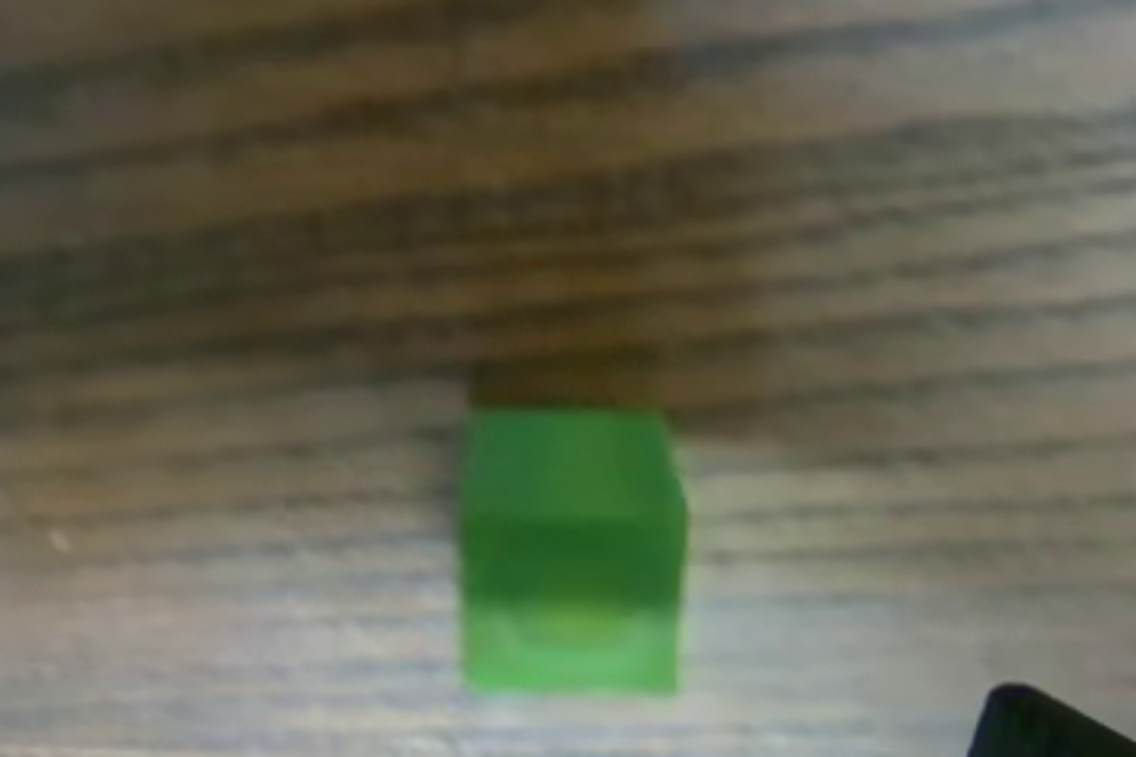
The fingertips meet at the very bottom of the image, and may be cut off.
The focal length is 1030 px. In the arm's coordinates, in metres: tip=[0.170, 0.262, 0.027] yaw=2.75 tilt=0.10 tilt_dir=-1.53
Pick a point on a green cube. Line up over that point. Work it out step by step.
Green cube: at (571, 470)
Going straight down, the gripper lands at: (482, 631)
Gap right in the picture ≈ 0.010 m
Gap up in the picture ≈ 0.015 m
Picture right, in the arm's axes = (cos(yaw), sin(yaw)) = (cos(2.75), sin(2.75)) = (-0.924, 0.382)
Picture up, in the arm's axes = (-sin(yaw), cos(yaw)) = (-0.382, -0.924)
Move = gap right * picture right + gap up * picture up = 0.010 * (-0.924, 0.382) + 0.015 * (-0.382, -0.924) = (-0.015, -0.010) m
New position = tip + move = (0.170, 0.262) + (-0.015, -0.010) = (0.155, 0.252) m
Distance to move = sqrt((-0.015)^2 + (-0.010)^2) = 0.018 m
Lined up already (within 0.02 m)? 0.018 < 0.02, so yes
